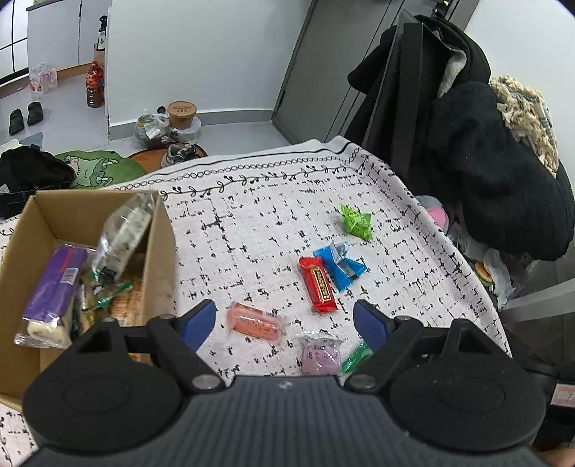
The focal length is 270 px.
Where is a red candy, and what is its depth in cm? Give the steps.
Location: (312, 266)
Endpoints: (309, 257), (326, 312)
Span in pixels = √((326 - 309)² + (312 - 257)²) = 58 px
Real span ≈ 6.8 cm
Distance = focal length × real span / span in pixels = 270 × 6.8 / 58 = 31.7 cm
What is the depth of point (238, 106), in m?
1.30
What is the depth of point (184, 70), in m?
0.99
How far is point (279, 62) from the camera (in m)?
1.17
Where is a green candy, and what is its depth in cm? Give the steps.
Location: (358, 224)
Endpoints: (352, 234), (359, 212)
Span in pixels = √((359 - 352)² + (234 - 212)²) = 23 px
Real span ≈ 3.2 cm
Distance = focal length × real span / span in pixels = 270 × 3.2 / 23 = 37.6 cm
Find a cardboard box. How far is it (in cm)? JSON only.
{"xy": [74, 216], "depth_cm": 20.9}
